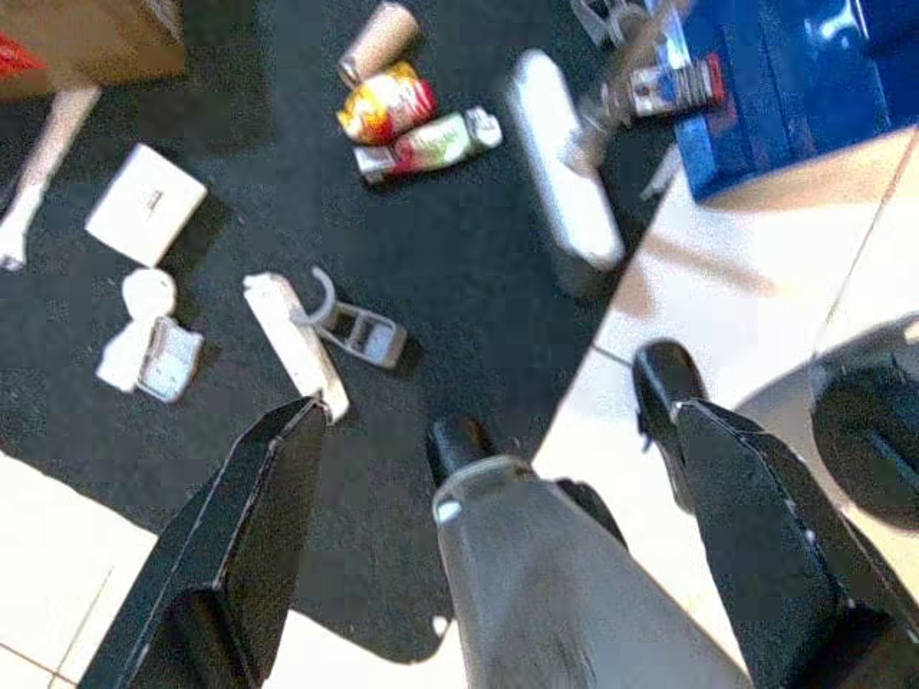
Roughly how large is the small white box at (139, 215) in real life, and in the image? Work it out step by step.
True span ≈ 10.2 cm
Endpoints: (117, 248), (175, 165)
Apparent span = √((175 - 117)² + (248 - 165)²) = 101 px
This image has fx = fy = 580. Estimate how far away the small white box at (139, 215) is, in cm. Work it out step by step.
Depth = focal length × true span / apparent span = 580 × 10.2 / 101 = 58.6 cm
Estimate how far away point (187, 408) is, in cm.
62.8
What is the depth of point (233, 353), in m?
0.627
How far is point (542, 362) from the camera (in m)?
0.636
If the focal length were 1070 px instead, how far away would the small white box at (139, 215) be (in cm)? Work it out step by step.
Depth = focal length × true span / apparent span = 1070 × 10.2 / 101 = 108.1 cm
